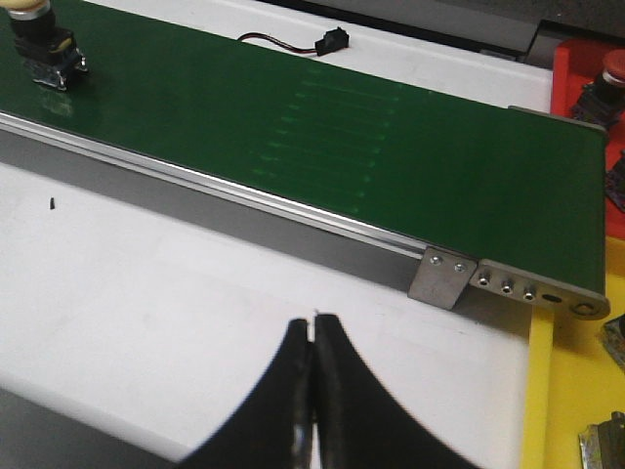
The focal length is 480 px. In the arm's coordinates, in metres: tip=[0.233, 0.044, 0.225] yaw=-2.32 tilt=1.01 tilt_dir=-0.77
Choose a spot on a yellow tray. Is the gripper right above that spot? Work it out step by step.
Yellow tray: pixel (576, 383)
Spot straight below the gripper: below the picture
Gap right in the picture ≈ 0.182 m
Gap up in the picture ≈ 0.067 m
Picture right, in the arm's axes = (cos(yaw), sin(yaw)) = (cos(-2.32), sin(-2.32)) = (-0.681, -0.732)
Picture up, in the arm's axes = (-sin(yaw), cos(yaw)) = (0.732, -0.681)
Move = gap right · picture right + gap up · picture up = 0.182 · (-0.681, -0.732) + 0.067 · (0.732, -0.681) = (-0.075, -0.179) m
New position = tip + move = (0.233, 0.044) + (-0.075, -0.179) = (0.158, -0.135) m
Distance to move = √((-0.075)² + (-0.179)²) = 0.194 m
Lined up (within 0.02 m)? 0.194 ≥ 0.02, so no
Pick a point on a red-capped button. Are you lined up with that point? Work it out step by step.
Red-capped button: pixel (615, 59)
Spot straight below the gripper: below the picture
Gap right in the picture ≈ 0.263 m
Gap up in the picture ≈ 0.317 m
Picture right, in the arm's axes = (cos(yaw), sin(yaw)) = (cos(-2.32), sin(-2.32)) = (-0.681, -0.732)
Picture up, in the arm's axes = (-sin(yaw), cos(yaw)) = (0.732, -0.681)
Move = gap right · picture right + gap up · picture up = 0.263 · (-0.681, -0.732) + 0.317 · (0.732, -0.681) = (0.053, -0.408) m
New position = tip + move = (0.233, 0.044) + (0.053, -0.408) = (0.286, -0.364) m
Distance to move = √(0.053² + (-0.408)²) = 0.411 m
Lined up (within 0.02 m)? 0.411 ≥ 0.02, so no
